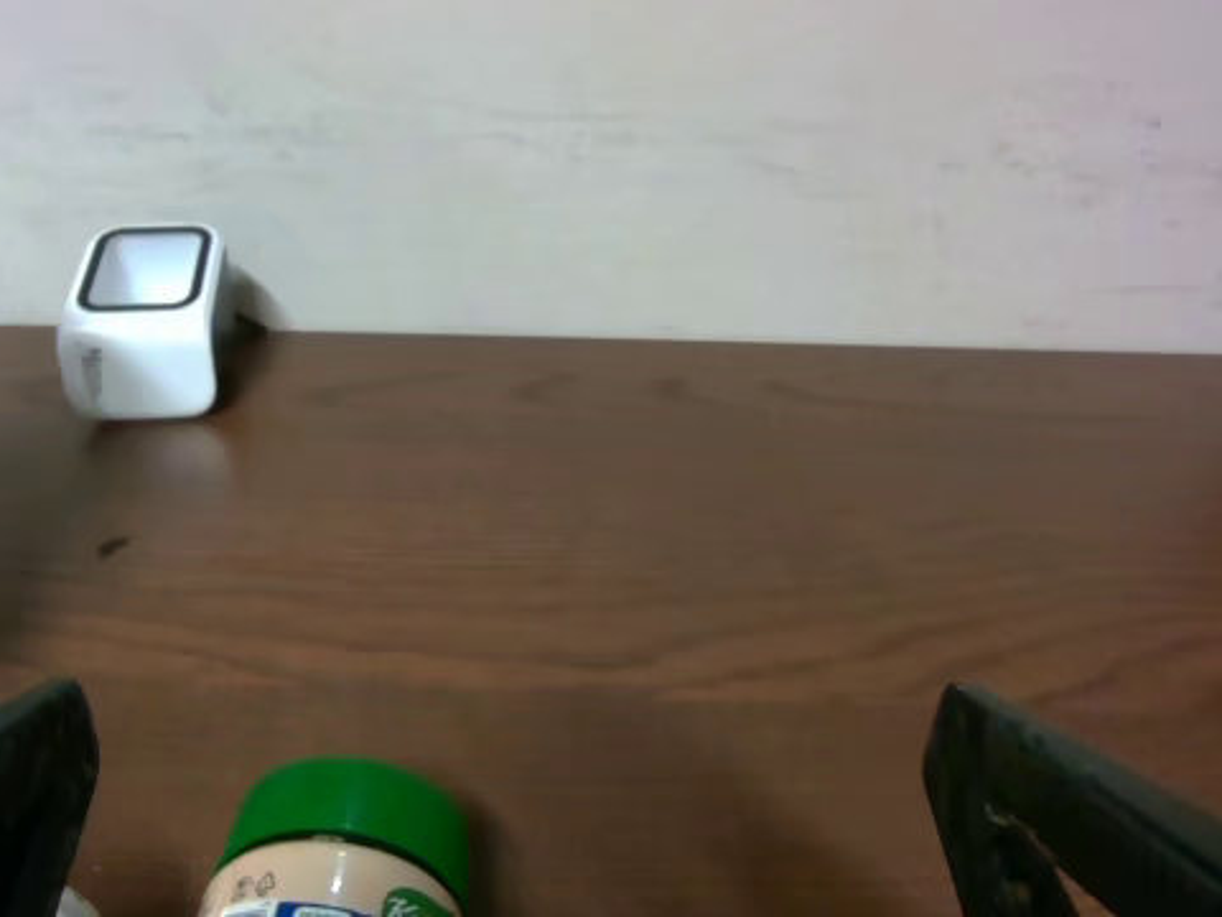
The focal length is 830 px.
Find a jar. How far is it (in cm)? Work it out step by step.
Pixel: (347, 844)
Edges: (230, 838), (464, 838)
Size in the image = 464 - 230 = 234 px
Physical size ≈ 5.9 cm
Distance = focal length * physical size / size in the image = 830 * 5.9 / 234 = 20.9 cm
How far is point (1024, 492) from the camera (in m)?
0.447
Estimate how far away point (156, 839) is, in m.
0.266
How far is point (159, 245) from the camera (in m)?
0.530
